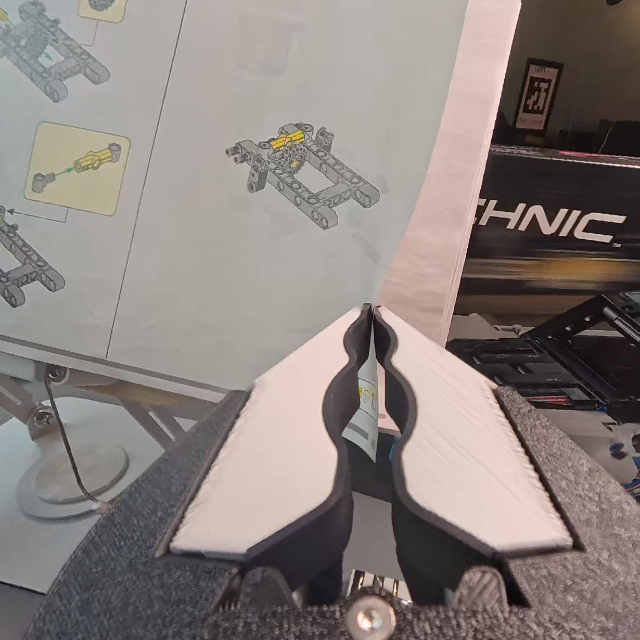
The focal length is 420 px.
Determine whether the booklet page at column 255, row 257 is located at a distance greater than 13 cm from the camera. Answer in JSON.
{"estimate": true}
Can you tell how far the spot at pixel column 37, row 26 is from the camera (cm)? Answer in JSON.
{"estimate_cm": 21.7}
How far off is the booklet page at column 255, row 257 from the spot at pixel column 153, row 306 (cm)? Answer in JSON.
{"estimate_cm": 5.2}
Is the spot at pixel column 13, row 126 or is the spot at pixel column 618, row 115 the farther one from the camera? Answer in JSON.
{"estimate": "spot at pixel column 618, row 115"}
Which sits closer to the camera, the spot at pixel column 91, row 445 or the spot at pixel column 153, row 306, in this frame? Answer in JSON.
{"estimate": "spot at pixel column 153, row 306"}
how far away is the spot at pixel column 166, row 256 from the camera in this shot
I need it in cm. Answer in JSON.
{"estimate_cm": 19.7}
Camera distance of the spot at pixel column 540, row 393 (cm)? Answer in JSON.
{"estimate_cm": 22.8}
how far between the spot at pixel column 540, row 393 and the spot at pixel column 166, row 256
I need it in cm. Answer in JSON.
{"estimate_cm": 21.0}
